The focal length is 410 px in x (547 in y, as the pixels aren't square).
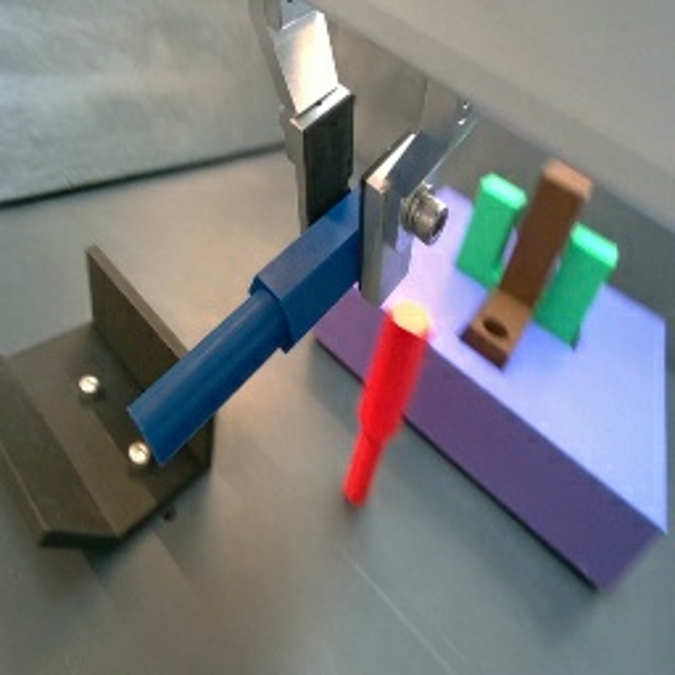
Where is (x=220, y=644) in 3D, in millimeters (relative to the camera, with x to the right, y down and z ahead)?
(-49, 103, 182)

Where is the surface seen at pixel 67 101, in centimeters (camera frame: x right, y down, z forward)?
(-24.6, -16.5, 38.1)

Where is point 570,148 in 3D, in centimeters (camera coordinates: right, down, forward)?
(3.7, -2.2, 6.3)

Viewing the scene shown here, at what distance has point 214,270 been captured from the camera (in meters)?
0.358

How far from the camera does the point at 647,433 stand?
26.0cm

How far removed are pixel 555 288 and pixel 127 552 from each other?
0.303 m

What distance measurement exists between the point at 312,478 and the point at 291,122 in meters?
0.163

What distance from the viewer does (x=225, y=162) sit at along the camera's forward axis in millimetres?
502

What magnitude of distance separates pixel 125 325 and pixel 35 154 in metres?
0.211

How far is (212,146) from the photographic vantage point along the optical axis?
1.596 feet

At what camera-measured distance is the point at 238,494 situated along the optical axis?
230 mm

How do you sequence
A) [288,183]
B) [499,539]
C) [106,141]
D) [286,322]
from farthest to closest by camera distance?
[288,183] > [106,141] > [499,539] > [286,322]

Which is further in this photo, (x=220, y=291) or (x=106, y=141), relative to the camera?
(x=106, y=141)

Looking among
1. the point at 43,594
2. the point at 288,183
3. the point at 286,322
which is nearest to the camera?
the point at 286,322

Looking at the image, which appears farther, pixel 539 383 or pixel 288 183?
pixel 288 183

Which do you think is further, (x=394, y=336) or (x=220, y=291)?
(x=220, y=291)

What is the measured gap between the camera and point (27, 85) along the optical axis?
36.1 cm

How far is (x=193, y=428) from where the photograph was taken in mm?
120

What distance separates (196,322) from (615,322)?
1.145 feet

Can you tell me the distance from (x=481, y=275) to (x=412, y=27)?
11.07 inches

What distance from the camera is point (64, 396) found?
0.765ft

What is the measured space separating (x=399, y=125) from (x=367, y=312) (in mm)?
344

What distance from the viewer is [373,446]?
22.1 cm
